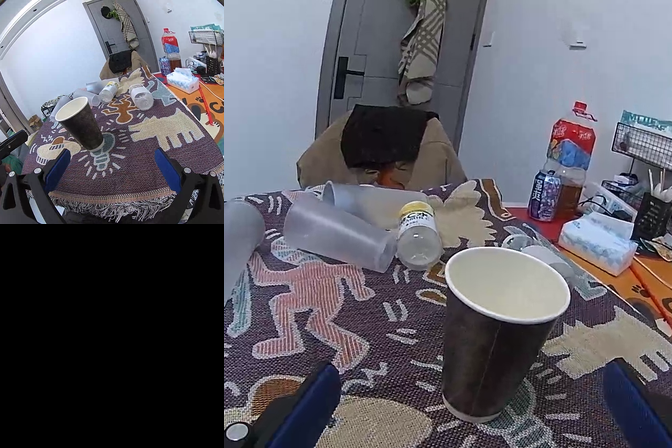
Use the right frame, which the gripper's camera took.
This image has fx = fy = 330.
<question>How wide do my fingers need to spread to hold the dark paper cup near (497, 334)? Use millimeters. A rough figure will do. Reply in plain English.</question>
<answer>That'd be about 72 millimetres.</answer>
<question>How long is the dark paper cup near (497, 334) from one end to the other? Use millimeters. A rough figure will do. Reply in plain English.</question>
<answer>Looks like 126 millimetres.</answer>
<question>I want to know how far the patterned table cloth near (363, 356) is from the camera. Use millimeters. A rough figure will do. Reply in plain English.</question>
<answer>That's 311 millimetres.</answer>
<question>Estimate depth: the dark paper cup near (497, 334). Use millimeters. A rough figure will do. Reply in plain English.</question>
<answer>The depth is 197 millimetres.</answer>
